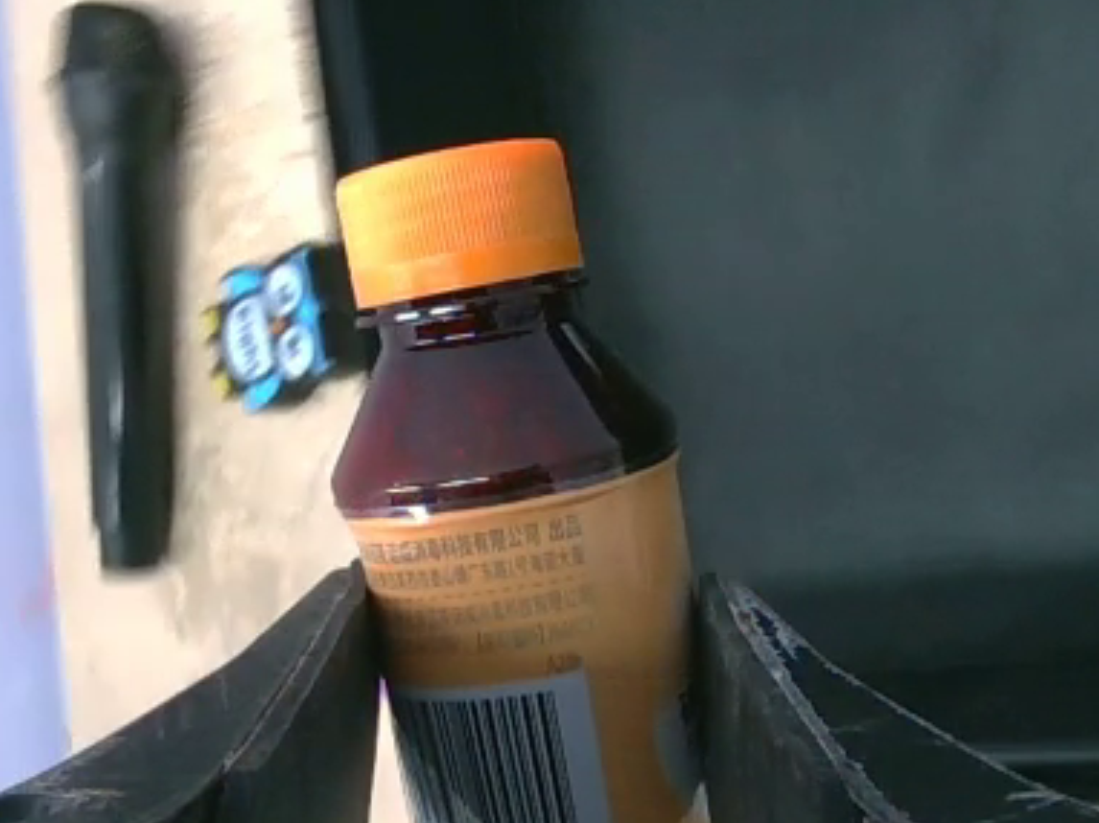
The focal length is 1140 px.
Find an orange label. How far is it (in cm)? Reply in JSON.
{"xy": [536, 620], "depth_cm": 12.4}
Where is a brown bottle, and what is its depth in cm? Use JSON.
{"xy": [510, 464], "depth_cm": 12.1}
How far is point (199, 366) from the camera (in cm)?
47.3
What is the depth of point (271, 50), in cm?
42.9
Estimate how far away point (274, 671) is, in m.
0.106
